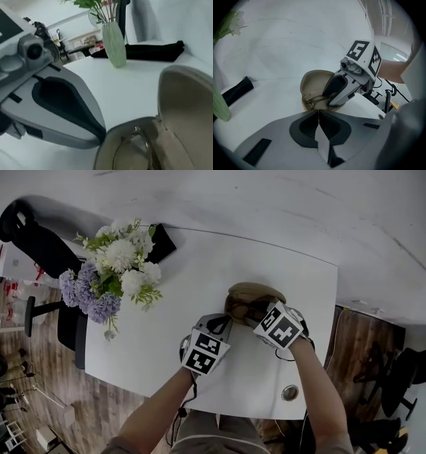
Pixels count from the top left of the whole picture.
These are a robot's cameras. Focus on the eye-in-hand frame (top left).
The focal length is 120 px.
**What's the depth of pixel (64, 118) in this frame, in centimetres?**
11.6 centimetres

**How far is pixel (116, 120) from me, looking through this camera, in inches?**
7.5 inches

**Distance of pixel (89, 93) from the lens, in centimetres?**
15.4 centimetres

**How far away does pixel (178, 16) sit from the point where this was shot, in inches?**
12.7 inches

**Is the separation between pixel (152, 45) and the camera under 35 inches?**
Yep

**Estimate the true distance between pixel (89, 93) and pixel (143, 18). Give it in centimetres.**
66.3 centimetres

